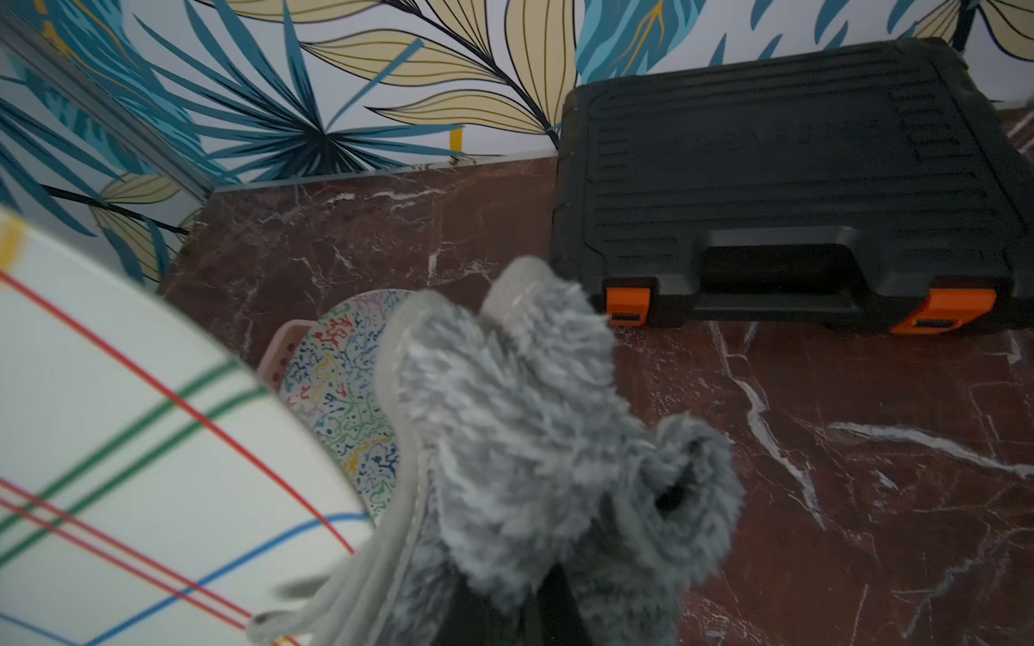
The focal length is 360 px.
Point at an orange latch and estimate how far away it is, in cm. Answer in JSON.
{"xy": [626, 299], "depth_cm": 31.9}
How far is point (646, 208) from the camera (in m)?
0.336
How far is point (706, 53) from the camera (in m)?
0.408
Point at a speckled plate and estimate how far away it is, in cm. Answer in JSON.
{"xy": [328, 380], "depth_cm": 34.6}
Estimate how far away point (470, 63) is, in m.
0.448
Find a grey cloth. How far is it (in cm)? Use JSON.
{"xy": [533, 496], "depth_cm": 6.6}
